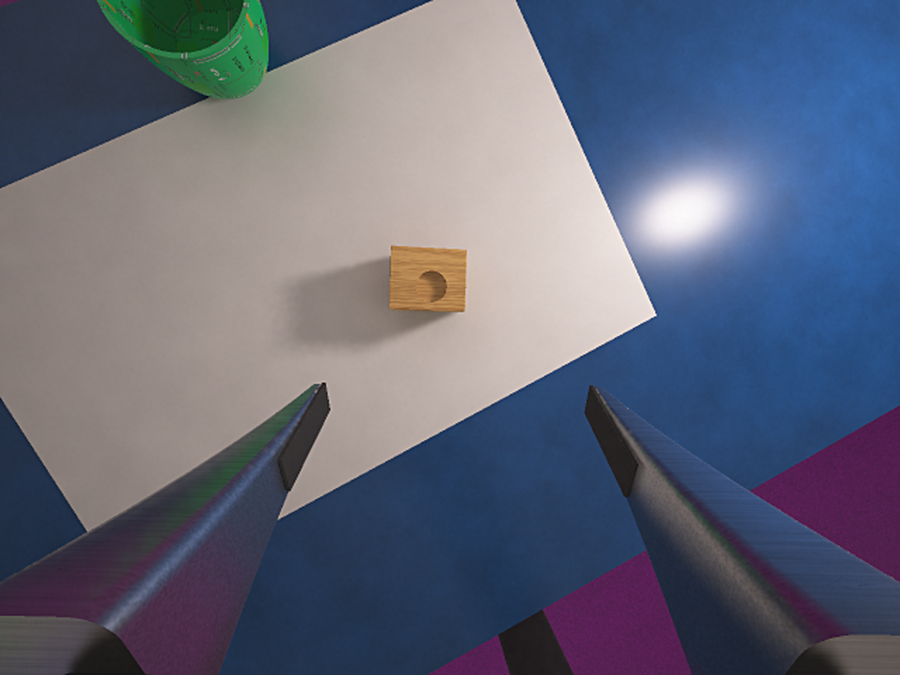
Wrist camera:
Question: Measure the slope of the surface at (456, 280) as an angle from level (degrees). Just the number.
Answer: 0

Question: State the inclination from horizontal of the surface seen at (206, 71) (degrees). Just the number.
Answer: 87

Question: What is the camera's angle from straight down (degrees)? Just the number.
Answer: 7

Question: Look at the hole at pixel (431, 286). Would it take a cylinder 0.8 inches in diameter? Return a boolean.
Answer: true

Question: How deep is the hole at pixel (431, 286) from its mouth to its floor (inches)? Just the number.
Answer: 0.3

